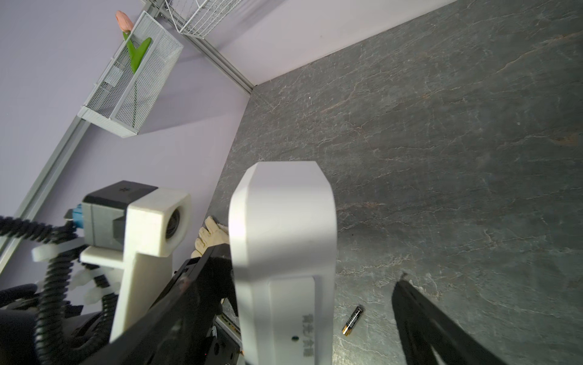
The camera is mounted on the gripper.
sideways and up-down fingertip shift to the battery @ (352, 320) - Right: 9.0cm, down: 23.5cm
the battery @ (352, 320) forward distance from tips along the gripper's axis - 12.8cm
